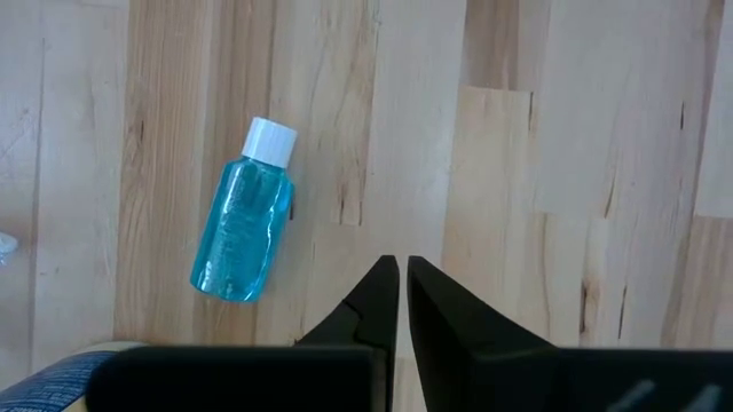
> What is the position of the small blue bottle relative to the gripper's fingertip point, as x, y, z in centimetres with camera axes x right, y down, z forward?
(-6.8, -1.5, 7.1)
